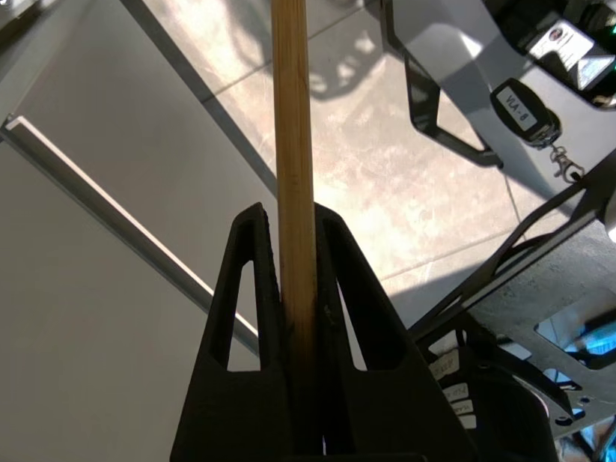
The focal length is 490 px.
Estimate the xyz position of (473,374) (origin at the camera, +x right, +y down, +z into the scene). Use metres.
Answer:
(0.117, 0.103, 0.358)

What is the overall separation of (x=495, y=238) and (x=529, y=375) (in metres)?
0.944

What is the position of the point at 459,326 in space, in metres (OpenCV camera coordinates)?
(0.112, 0.072, 0.375)

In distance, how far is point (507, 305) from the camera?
35.3 cm

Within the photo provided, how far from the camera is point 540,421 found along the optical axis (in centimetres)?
35.1

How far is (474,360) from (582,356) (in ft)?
0.242

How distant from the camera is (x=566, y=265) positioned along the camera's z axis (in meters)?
0.321

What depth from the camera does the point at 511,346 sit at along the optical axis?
0.373 m

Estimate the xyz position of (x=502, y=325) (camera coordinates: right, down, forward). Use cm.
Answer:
(13.9, 6.9, 36.4)

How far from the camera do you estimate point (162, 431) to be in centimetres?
35.2

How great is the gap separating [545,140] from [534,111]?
0.030 meters

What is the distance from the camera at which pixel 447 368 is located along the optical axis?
0.365 meters

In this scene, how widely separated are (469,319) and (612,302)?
88 millimetres

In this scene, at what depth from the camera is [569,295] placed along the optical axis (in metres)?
0.335

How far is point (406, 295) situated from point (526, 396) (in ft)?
3.399

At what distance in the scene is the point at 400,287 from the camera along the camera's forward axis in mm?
1347

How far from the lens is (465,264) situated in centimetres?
133.1
